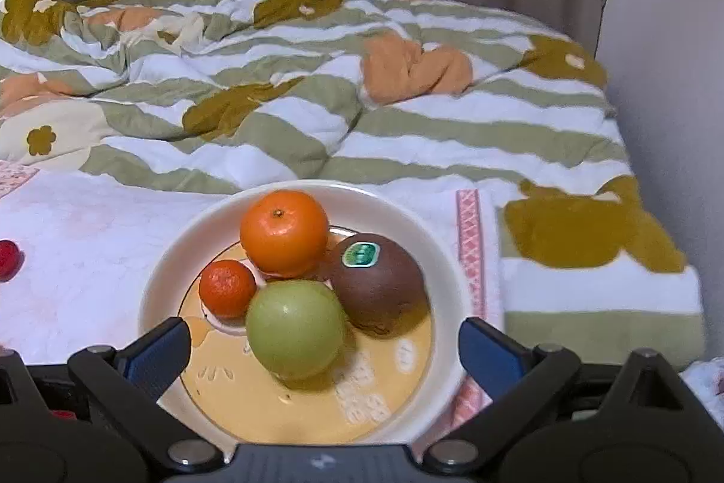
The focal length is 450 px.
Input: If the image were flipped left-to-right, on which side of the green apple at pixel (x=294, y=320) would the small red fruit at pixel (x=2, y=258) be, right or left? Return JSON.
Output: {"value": "right"}
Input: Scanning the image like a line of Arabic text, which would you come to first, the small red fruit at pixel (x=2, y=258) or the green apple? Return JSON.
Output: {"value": "the green apple"}
